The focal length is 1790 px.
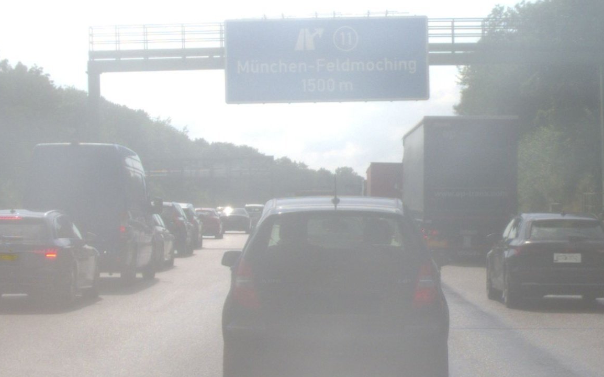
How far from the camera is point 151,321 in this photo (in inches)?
926

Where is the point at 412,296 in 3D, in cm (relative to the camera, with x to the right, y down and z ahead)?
(82, 80, 1328)

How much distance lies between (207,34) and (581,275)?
151ft

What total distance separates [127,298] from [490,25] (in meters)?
43.4

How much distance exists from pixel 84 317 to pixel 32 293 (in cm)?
81

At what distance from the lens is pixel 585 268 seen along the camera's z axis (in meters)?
25.6

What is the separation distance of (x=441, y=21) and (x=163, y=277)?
39363 millimetres

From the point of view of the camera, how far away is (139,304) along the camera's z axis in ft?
89.9

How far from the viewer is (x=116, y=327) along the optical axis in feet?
73.5

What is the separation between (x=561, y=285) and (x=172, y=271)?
13.5m

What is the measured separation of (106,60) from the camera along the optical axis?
71.1 m

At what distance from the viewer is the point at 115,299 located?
28.7 meters

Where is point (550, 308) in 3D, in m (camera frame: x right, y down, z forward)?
(3.59, 1.72, 25.85)

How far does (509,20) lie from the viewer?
71.1 m

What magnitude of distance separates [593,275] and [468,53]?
45.2 m

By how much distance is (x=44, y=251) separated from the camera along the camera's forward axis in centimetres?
2544

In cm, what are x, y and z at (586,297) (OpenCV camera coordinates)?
(412, 157, 2584)

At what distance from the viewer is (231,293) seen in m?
13.3
